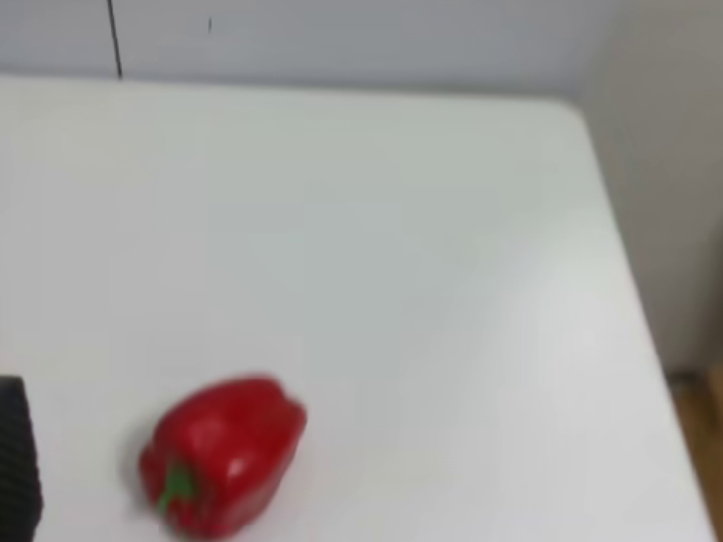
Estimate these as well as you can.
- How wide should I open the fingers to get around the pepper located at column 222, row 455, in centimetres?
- 9 cm
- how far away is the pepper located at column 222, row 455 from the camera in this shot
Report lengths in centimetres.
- 49 cm
